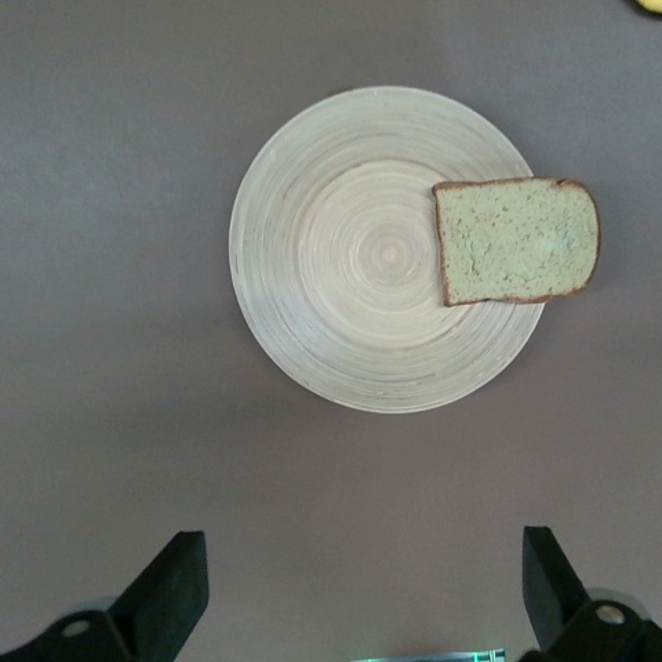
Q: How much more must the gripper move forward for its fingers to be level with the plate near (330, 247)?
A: Roughly 14.6 inches.
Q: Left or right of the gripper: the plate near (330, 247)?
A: Looks like left.
